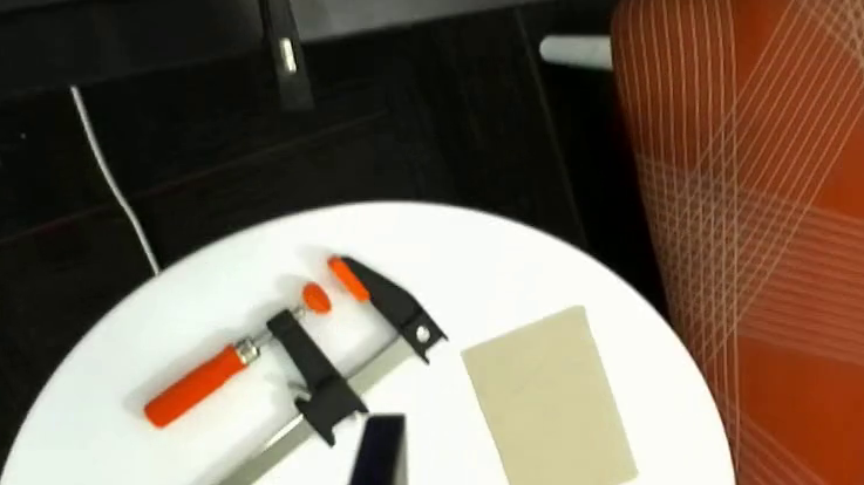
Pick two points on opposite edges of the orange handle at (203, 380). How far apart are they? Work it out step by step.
Actual size ≈ 7.6 cm
Endpoints: (149, 419), (238, 356)
Size in the image = √((238 − 149)² + (419 − 356)²) = 109 px
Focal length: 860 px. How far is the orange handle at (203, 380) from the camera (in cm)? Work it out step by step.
Distance = focal length × actual size / size in the image = 860 × 7.6 / 109 = 60.0 cm
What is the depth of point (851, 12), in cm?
95.3
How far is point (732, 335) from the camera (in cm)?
103.6
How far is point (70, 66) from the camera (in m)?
0.503
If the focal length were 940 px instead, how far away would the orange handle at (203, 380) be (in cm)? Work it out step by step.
Distance = focal length × actual size / size in the image = 940 × 7.6 / 109 = 65.5 cm
